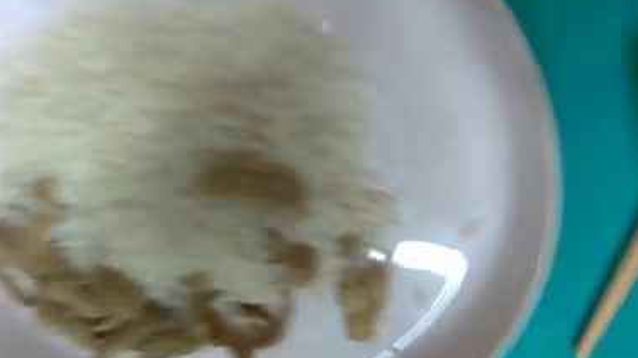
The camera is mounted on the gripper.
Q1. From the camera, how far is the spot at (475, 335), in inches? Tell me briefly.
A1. The spot at (475, 335) is at a depth of 6.5 in.

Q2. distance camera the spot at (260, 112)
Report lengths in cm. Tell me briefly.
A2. Looking through the camera, the spot at (260, 112) is about 14.9 cm away.

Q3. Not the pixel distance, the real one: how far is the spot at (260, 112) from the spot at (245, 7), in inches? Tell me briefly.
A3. The distance separating the spot at (260, 112) and the spot at (245, 7) is roughly 1.1 in.

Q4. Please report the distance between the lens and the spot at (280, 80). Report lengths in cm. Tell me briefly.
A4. The spot at (280, 80) has a depth from the camera of 14.8 cm.

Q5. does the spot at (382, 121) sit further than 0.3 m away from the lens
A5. No.

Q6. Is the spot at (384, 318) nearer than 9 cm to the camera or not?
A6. No.

